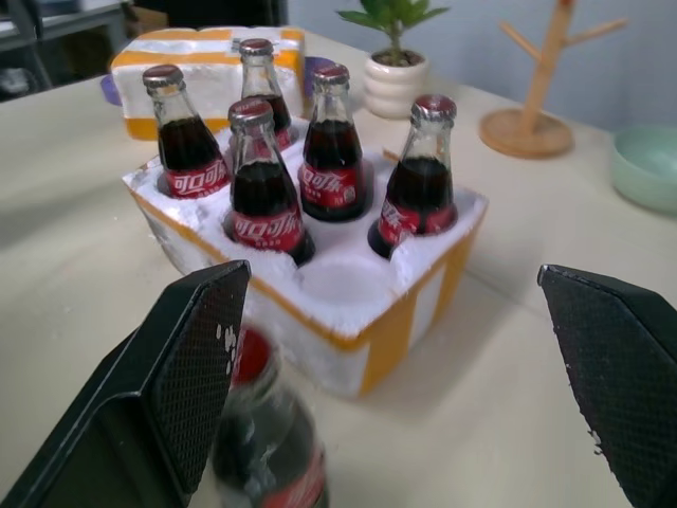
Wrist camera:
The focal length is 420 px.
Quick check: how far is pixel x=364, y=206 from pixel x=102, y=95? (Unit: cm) 60.1 cm.
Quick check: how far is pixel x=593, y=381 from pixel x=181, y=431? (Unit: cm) 7.5 cm.
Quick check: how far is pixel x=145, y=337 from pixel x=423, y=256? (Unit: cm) 23.5 cm.
